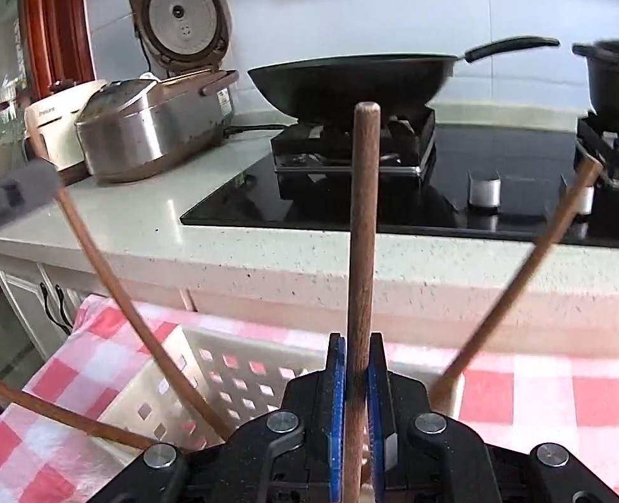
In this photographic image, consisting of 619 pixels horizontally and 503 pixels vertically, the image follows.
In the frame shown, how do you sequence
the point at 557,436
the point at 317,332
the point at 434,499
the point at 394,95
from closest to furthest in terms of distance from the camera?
the point at 434,499 < the point at 557,436 < the point at 317,332 < the point at 394,95

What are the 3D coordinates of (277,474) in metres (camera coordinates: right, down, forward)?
(-0.007, 0.044, 0.069)

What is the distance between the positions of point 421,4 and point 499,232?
0.599 m

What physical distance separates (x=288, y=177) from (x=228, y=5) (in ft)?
1.945

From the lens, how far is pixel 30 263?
24.41 inches

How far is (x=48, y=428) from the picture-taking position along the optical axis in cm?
31.9

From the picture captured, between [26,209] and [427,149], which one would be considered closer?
[26,209]

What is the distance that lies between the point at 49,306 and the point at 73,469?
50.0cm

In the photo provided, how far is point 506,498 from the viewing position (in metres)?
0.061

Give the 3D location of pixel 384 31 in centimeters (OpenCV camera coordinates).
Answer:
(14.8, -46.9, 72.6)

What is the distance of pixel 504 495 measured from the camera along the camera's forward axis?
2.39 inches

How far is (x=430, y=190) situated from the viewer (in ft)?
1.448

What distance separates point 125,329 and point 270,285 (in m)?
0.233

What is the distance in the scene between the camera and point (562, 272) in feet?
0.891

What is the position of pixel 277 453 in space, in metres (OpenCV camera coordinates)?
(-0.007, 0.041, 0.072)

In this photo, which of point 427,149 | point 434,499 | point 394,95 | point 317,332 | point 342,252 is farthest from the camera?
point 427,149

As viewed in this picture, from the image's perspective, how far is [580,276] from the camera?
0.860ft

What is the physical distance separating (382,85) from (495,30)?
428 mm

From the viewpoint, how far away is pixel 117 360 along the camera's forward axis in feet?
1.324

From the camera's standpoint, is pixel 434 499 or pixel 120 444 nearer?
pixel 434 499

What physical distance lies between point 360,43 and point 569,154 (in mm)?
496

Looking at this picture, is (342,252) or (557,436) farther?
(342,252)

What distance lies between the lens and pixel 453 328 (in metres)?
0.330
